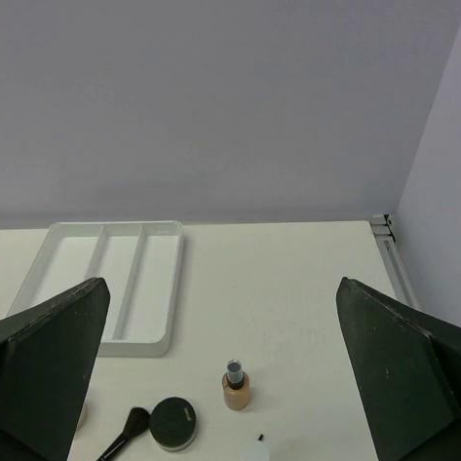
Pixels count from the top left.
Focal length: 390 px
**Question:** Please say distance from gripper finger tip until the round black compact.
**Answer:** Approximately 42.6 centimetres.

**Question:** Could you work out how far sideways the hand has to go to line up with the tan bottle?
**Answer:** Best guess: 1.9 centimetres to the right.

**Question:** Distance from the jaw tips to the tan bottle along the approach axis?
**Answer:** Roughly 9.4 centimetres.

